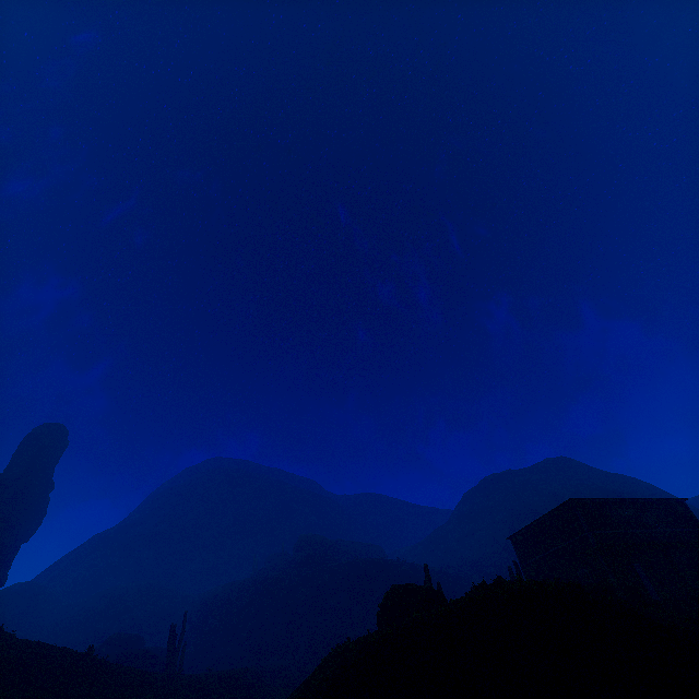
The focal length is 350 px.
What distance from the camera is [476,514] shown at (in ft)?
216

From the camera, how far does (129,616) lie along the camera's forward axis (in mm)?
52344

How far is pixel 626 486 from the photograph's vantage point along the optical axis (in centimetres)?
5866

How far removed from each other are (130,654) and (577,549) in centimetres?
4259

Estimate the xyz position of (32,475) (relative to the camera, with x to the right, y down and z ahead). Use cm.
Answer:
(-4854, 1930, 5347)

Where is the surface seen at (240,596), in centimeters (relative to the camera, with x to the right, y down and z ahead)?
(-1538, 3501, 4947)

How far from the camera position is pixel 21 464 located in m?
53.2

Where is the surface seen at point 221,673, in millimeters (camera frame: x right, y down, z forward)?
(-11394, 28752, 31031)

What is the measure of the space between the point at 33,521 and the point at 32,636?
15.5 meters

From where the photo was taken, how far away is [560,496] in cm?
5831

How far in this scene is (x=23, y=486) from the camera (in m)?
50.9

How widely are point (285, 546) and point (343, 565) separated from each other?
33836mm

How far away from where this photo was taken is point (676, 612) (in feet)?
49.2

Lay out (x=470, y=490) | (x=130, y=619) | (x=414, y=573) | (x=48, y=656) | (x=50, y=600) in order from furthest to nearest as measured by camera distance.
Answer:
1. (x=470, y=490)
2. (x=50, y=600)
3. (x=130, y=619)
4. (x=414, y=573)
5. (x=48, y=656)

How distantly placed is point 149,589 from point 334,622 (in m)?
36.9

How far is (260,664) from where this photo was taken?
3666cm

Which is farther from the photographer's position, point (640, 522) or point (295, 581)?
point (295, 581)

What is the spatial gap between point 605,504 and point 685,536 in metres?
5.57

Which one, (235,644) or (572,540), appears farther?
(235,644)

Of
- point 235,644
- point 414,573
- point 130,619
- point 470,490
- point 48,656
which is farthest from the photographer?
point 470,490

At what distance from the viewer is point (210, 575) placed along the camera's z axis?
71125 millimetres

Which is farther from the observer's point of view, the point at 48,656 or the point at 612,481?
the point at 612,481

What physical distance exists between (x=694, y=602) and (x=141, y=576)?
87251 mm
